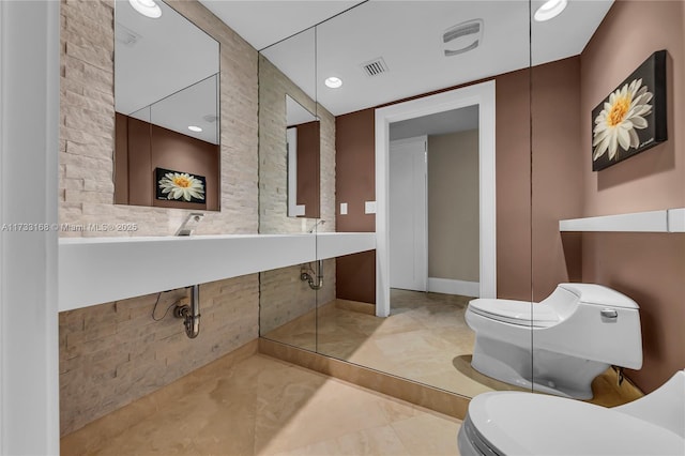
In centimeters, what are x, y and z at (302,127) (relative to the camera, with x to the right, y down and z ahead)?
(-31, -76, 202)

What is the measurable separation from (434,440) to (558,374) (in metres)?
0.62

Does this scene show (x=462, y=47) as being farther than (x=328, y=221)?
No

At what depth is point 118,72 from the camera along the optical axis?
1174 mm

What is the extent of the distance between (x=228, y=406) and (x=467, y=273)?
4.73ft

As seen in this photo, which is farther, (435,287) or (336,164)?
(336,164)

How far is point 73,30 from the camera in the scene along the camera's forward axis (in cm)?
104

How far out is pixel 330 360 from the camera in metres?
1.65

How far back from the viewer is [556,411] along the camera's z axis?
28.0 inches

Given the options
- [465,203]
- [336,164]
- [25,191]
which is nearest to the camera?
[25,191]

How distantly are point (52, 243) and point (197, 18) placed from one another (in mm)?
1668

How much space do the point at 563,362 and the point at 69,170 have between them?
2167 millimetres

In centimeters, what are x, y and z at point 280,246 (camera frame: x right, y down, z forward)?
(-30, 9, 130)

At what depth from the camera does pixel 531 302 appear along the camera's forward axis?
4.03 feet

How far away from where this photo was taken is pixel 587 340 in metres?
1.05

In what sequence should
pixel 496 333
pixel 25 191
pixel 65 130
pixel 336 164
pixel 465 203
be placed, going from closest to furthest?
pixel 25 191 < pixel 65 130 < pixel 496 333 < pixel 465 203 < pixel 336 164

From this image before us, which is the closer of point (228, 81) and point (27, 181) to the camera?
point (27, 181)

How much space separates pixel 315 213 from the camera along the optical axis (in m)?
2.07

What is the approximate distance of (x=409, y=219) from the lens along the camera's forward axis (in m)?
1.79

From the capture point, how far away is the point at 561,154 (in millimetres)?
1166

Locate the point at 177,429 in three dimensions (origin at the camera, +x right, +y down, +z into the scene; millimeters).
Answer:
(-736, 898, 1176)

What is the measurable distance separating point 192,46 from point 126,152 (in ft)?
2.48

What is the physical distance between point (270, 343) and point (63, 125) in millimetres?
1580
